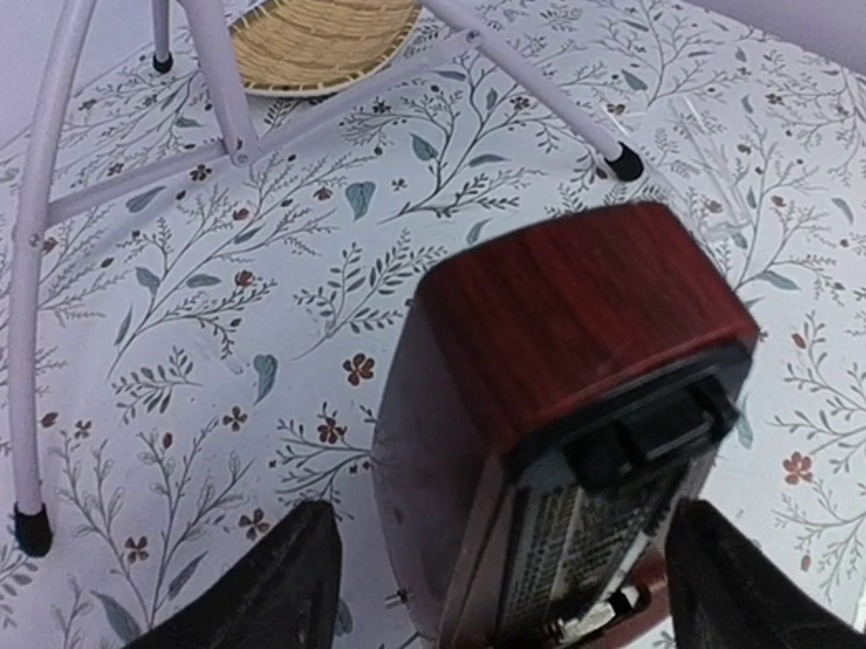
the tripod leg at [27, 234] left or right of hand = left
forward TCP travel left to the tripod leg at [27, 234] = 8.7 centimetres
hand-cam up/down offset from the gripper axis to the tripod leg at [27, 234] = up by 2.0 centimetres
